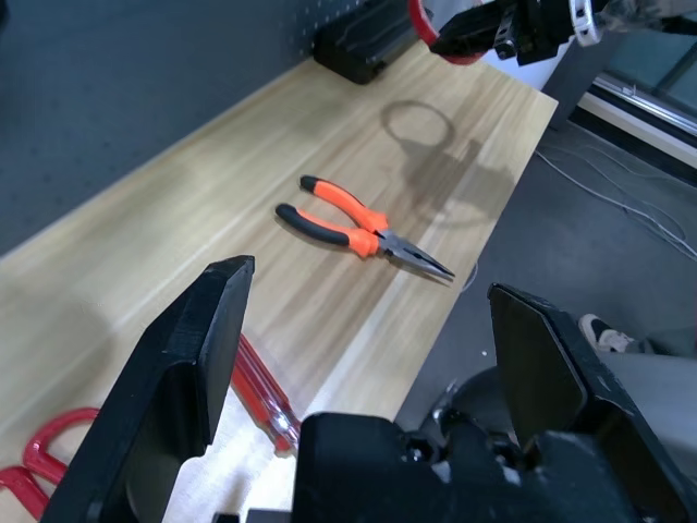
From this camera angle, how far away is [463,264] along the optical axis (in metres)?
0.393

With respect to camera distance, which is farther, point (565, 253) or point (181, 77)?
point (565, 253)

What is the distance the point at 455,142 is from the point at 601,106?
144.7cm

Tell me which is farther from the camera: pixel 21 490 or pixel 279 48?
pixel 279 48

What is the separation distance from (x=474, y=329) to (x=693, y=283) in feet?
2.522

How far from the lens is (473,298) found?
1135mm

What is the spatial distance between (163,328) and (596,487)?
79 mm

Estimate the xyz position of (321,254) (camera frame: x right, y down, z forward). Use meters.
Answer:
(-0.022, -0.008, 0.381)

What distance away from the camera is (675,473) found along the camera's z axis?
0.071 meters

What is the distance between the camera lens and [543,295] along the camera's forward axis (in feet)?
3.873

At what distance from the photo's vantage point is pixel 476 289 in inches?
45.41

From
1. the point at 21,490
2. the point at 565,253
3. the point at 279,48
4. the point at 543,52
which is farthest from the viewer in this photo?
the point at 565,253

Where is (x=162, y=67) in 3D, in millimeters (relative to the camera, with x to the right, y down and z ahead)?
(-139, -149, 325)

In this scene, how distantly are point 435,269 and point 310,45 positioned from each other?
0.318 meters

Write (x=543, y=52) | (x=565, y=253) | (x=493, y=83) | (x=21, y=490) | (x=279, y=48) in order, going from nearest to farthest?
(x=21, y=490), (x=543, y=52), (x=279, y=48), (x=493, y=83), (x=565, y=253)

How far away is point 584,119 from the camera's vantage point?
65.72 inches

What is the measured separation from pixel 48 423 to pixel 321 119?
38.4 cm

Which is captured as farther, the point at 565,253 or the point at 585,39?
the point at 565,253

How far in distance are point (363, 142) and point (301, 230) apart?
16.1 cm

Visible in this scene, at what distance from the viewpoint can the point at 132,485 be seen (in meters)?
0.065

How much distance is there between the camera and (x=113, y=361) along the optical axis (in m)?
0.303

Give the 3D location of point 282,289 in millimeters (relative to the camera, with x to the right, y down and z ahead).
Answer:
(-53, 21, 355)

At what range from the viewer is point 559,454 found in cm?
6.3
